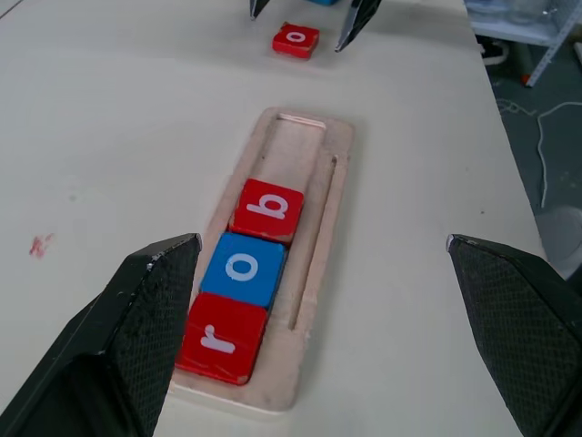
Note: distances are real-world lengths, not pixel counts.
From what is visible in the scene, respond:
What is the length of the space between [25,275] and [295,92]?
18.3 cm

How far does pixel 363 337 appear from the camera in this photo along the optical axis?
0.15 m

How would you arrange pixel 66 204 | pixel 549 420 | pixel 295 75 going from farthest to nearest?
pixel 295 75, pixel 66 204, pixel 549 420

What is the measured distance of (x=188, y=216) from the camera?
0.18m

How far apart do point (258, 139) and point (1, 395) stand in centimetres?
16.0

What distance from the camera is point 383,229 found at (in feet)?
0.61

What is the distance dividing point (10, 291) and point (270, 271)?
0.354 ft

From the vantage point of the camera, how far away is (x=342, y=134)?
21.8cm

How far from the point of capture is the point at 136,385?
0.07 m

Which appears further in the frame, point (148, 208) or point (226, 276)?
point (148, 208)

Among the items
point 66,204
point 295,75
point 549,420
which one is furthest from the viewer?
point 295,75

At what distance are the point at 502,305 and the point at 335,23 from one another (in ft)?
0.96

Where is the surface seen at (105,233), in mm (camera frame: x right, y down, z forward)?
(-88, 6, 167)

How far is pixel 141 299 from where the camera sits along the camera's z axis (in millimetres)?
66

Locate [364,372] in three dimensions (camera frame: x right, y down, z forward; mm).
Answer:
(29, 63, 147)

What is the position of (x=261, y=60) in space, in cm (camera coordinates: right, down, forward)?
(-2.2, -11.5, 26.0)

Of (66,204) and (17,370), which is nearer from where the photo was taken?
(17,370)

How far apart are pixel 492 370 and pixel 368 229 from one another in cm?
10.9

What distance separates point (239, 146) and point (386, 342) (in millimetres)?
130

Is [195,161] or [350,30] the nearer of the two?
[195,161]

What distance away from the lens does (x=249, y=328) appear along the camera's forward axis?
141 millimetres

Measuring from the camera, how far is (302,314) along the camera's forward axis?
15.2 centimetres

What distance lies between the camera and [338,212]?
0.19 metres
